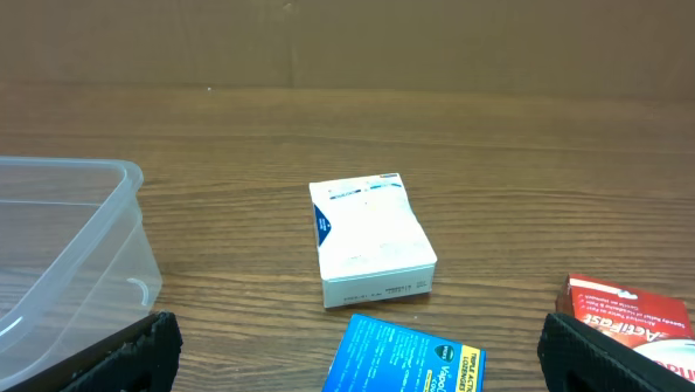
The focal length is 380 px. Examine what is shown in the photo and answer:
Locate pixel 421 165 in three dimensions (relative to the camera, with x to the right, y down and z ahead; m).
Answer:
(0.082, -0.034, 0.419)

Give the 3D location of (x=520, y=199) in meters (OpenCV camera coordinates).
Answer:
(0.172, 0.004, 0.372)

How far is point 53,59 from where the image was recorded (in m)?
0.572

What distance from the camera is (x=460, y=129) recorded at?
488 mm

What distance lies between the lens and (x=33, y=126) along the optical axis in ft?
1.580

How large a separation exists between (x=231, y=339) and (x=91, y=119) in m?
0.406

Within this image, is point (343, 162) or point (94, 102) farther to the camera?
point (94, 102)

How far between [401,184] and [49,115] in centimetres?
49.2

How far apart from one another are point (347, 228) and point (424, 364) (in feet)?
0.361

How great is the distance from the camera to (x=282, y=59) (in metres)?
0.562

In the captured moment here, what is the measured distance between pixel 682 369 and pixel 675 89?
55.1 cm

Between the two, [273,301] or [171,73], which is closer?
[273,301]

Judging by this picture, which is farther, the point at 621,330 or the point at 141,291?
the point at 141,291

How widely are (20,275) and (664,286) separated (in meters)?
0.500

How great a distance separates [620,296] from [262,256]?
0.258 meters

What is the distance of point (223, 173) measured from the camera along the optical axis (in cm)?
40.3

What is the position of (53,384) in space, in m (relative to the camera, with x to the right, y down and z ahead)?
(-0.048, 0.031, 0.062)

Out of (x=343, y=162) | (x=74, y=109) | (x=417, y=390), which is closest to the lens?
(x=417, y=390)

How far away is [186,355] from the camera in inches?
9.59

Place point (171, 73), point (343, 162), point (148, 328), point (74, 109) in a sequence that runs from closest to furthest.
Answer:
point (148, 328)
point (343, 162)
point (74, 109)
point (171, 73)

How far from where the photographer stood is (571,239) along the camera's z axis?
0.329m

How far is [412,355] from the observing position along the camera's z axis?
21.3 centimetres

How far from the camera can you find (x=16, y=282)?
0.946 feet
